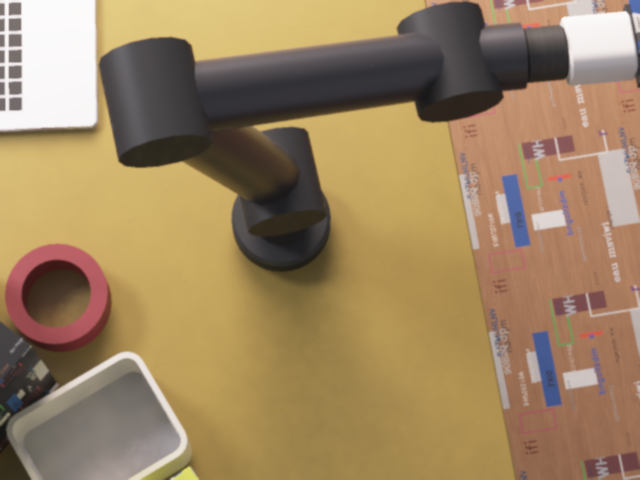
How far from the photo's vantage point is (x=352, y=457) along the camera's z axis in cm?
228.5

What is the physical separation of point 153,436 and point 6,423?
16.8cm

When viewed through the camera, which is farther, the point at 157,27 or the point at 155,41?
the point at 157,27

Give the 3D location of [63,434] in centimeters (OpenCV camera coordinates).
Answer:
(-28.0, 21.2, 228.8)

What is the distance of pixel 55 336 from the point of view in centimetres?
226.9

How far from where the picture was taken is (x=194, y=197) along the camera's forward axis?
2356 mm

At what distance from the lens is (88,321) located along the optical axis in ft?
7.456

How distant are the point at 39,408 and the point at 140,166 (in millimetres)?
459

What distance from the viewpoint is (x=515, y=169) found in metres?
3.117

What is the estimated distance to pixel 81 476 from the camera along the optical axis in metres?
2.277

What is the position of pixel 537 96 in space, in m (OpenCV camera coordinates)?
(0.326, -0.215, 3.144)

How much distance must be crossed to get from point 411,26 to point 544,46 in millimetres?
127

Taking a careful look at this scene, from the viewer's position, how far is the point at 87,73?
2379 mm

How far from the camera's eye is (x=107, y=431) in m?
2.289

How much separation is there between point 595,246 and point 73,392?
1090 millimetres

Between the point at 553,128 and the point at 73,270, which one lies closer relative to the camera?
the point at 73,270

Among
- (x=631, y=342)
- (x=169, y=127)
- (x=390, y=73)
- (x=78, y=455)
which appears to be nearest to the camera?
(x=169, y=127)
